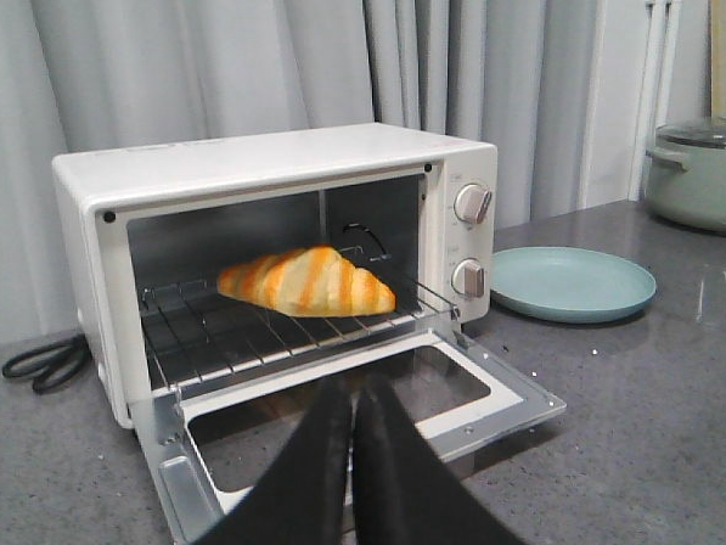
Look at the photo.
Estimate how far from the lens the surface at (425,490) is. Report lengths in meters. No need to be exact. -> From the viewpoint of this photo, the surface at (425,490) is 0.08 m away.
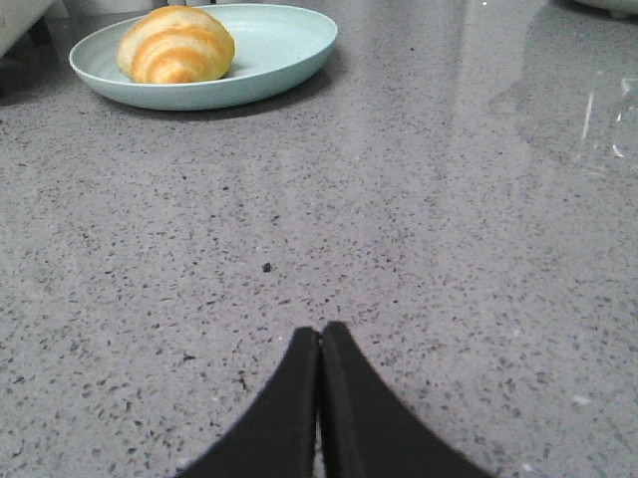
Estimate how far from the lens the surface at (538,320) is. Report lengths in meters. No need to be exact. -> From the viewpoint of this photo, the surface at (538,320) is 0.18 m away.
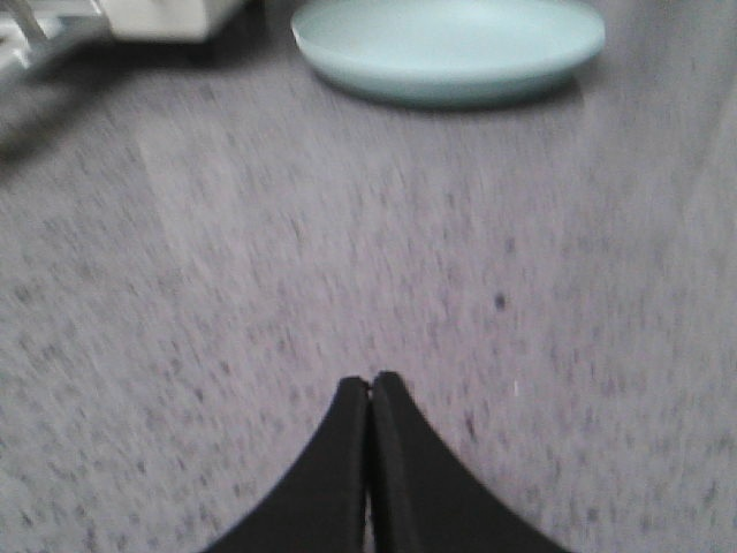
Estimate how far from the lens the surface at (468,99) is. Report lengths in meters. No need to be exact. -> From the viewpoint of this photo, the surface at (468,99) is 0.31 m away.
